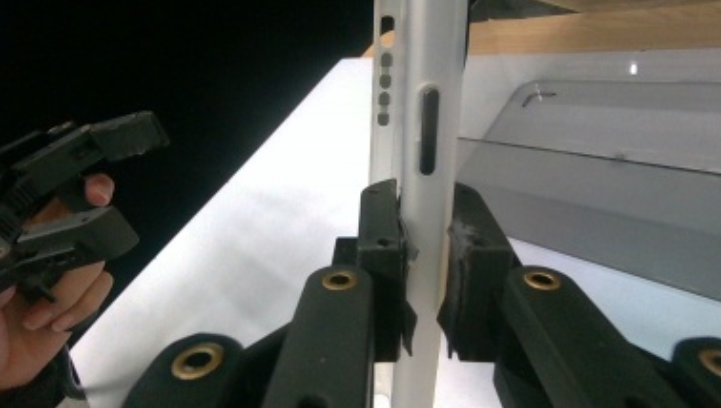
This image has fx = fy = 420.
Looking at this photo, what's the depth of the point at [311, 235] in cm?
39 centimetres

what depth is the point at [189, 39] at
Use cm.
79 centimetres

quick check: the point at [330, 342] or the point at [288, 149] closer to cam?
the point at [330, 342]

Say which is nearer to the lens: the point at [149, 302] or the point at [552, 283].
the point at [552, 283]

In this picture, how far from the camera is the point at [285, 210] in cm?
44 centimetres

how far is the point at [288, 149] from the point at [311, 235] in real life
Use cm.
17 centimetres

